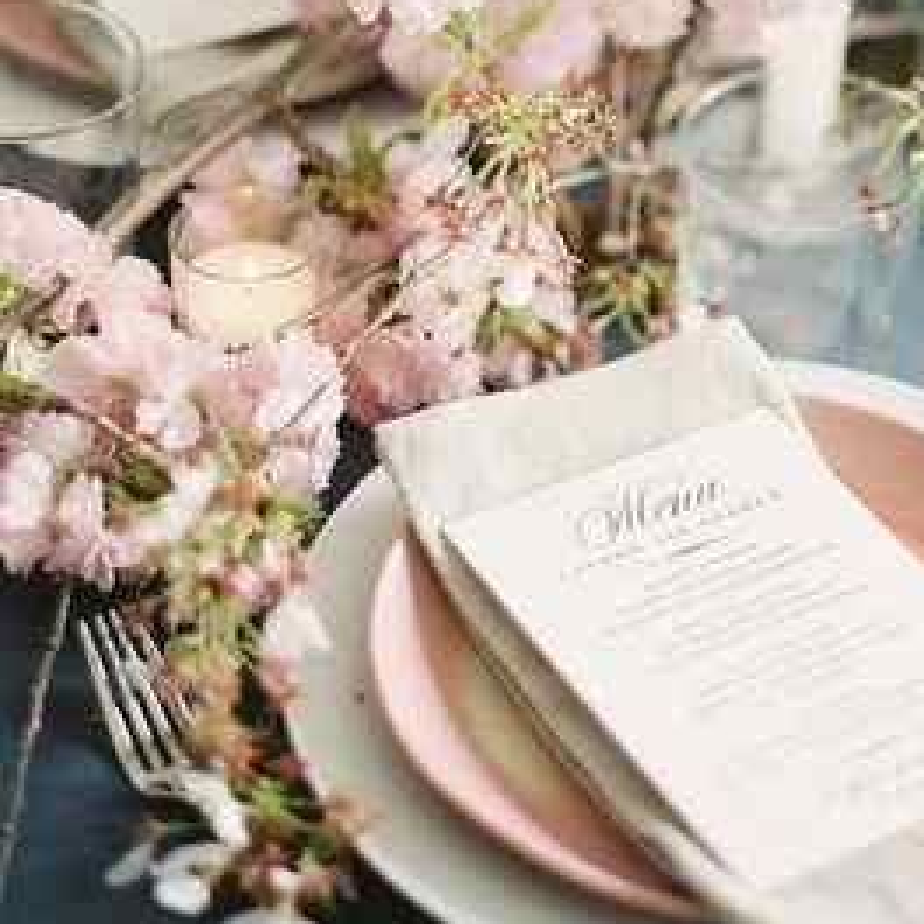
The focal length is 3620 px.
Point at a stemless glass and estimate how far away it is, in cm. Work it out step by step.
Position in the image: (796, 225)
Opposite edges: (726, 78), (869, 365)
Size in pixels = √((869 - 726)² + (365 - 78)²) = 321 px
Real size ≈ 11.4 cm
Distance = focal length × real size / size in pixels = 3620 × 11.4 / 321 = 128.6 cm
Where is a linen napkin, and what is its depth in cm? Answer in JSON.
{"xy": [873, 887], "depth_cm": 99.1}
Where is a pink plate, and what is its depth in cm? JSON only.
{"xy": [554, 799], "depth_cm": 105.2}
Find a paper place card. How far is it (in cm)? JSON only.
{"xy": [764, 649], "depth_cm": 107.4}
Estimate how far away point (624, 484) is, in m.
1.132
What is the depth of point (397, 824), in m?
1.038
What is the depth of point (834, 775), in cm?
102.7
